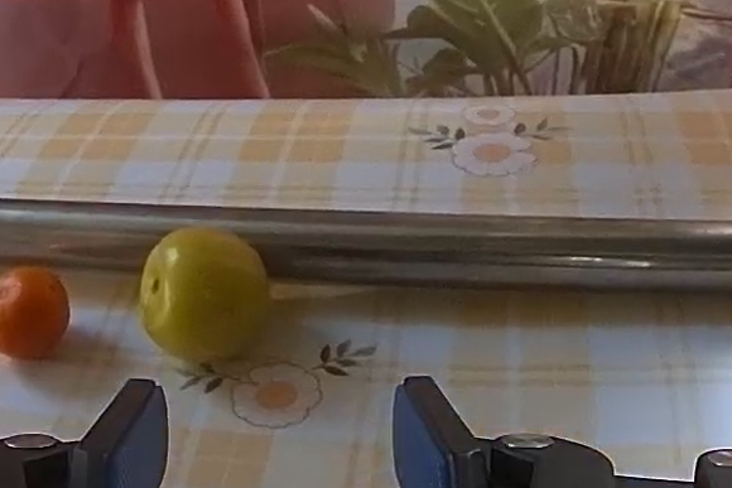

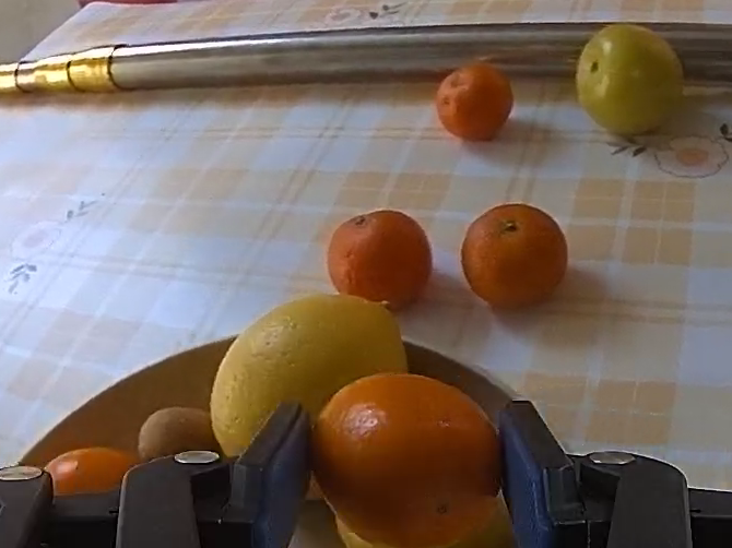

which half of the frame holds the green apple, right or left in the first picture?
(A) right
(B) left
B
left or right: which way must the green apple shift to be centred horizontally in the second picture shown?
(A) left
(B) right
A
